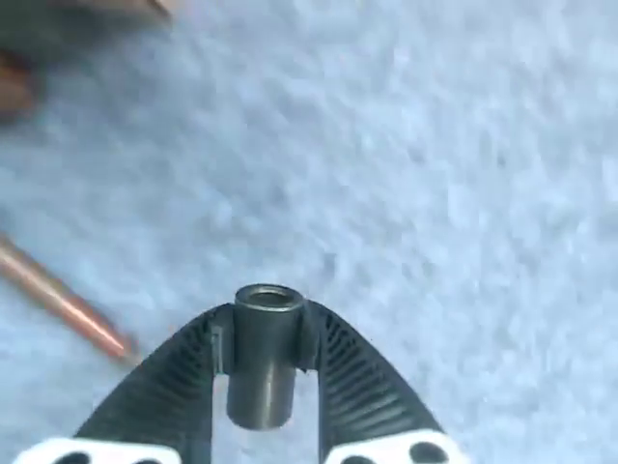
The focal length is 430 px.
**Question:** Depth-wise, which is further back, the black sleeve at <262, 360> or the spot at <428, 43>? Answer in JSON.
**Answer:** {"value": "spot at <428, 43>"}

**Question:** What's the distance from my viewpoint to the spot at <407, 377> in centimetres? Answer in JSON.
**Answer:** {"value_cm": 15.7}

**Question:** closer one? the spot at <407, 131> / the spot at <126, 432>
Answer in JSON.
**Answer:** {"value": "spot at <126, 432>"}

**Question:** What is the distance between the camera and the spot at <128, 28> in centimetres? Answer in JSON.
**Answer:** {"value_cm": 13.3}

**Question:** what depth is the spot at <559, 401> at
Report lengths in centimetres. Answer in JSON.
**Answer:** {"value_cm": 15.9}

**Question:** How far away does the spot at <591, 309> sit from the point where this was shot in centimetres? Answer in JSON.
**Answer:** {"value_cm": 15.2}

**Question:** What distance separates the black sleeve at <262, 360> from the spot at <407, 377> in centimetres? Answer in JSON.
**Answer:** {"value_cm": 6.7}

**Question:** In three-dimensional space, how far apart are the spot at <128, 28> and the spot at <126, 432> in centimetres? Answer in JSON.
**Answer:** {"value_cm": 11.5}

